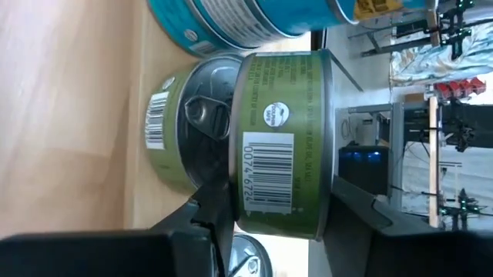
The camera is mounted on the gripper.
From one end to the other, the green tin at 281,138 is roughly 0.069 m.
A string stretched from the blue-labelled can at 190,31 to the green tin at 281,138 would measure 0.090 m.
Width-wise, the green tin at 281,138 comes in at 0.034 m.
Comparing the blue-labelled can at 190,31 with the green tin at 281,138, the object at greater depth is the blue-labelled can.
